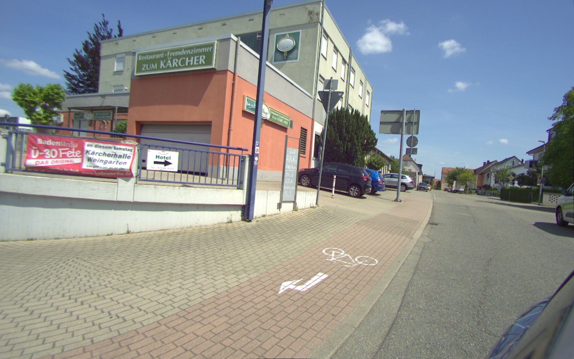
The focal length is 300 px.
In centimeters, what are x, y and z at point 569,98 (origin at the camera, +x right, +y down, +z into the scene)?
(2044, -532, 2118)

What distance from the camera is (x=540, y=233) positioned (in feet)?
27.9

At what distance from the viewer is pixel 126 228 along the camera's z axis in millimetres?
6039

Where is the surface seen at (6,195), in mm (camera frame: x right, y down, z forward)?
(-5438, 362, 5840)

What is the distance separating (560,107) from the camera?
71.2ft

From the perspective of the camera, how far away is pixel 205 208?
6.68 metres

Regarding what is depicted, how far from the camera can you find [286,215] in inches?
306

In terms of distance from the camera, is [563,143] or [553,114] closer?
[563,143]

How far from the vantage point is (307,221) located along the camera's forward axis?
23.9ft

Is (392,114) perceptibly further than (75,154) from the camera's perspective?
Yes

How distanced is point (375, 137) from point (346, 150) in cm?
222

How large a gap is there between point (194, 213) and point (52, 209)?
2.66 m

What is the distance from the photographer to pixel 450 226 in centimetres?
925

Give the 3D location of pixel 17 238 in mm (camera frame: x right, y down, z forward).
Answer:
(-5215, 1177, 5825)

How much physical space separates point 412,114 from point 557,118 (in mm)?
18626

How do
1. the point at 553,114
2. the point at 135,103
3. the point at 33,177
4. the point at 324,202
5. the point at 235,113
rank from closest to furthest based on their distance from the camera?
the point at 33,177 → the point at 324,202 → the point at 235,113 → the point at 135,103 → the point at 553,114

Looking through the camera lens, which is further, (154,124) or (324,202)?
(154,124)

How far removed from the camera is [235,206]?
7115mm

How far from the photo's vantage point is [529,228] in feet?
30.6

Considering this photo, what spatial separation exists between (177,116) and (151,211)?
692 centimetres

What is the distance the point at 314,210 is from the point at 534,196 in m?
39.0

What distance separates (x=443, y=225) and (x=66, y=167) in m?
10.1

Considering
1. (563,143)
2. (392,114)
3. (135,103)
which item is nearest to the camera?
(135,103)
